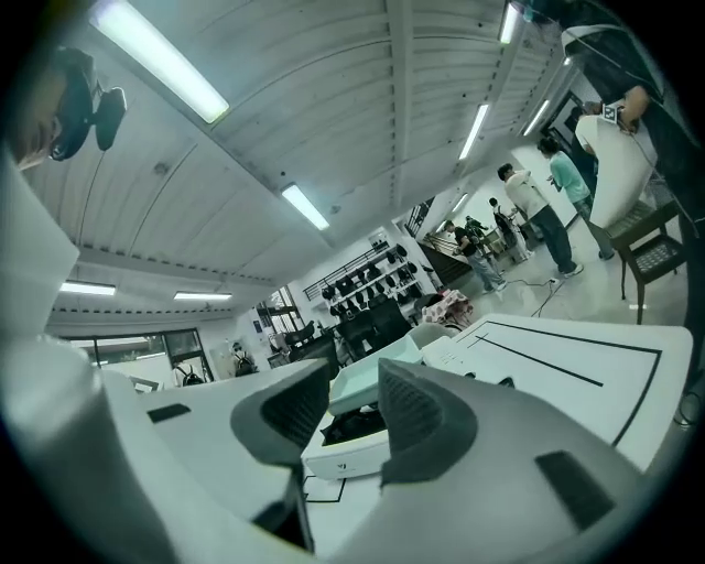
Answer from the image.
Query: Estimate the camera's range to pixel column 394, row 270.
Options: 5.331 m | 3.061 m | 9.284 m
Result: 3.061 m
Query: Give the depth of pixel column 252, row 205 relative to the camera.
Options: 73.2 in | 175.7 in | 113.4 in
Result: 73.2 in
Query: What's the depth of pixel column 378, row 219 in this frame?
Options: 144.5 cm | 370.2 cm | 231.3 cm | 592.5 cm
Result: 370.2 cm
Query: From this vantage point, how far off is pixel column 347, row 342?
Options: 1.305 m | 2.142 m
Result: 2.142 m
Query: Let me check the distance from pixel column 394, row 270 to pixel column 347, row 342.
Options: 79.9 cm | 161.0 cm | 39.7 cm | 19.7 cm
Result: 161.0 cm
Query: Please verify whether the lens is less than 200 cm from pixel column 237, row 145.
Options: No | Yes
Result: Yes
